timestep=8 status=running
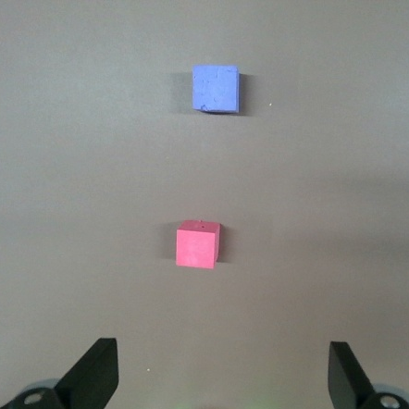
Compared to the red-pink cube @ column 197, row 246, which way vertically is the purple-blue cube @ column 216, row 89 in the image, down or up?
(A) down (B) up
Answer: (B)
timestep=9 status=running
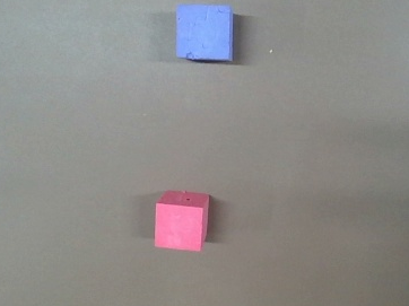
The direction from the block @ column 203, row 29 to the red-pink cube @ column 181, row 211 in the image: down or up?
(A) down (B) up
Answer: (A)
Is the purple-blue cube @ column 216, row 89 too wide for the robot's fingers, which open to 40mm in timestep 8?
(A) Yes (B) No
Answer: (A)
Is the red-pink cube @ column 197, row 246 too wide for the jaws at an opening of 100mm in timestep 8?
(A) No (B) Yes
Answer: (A)
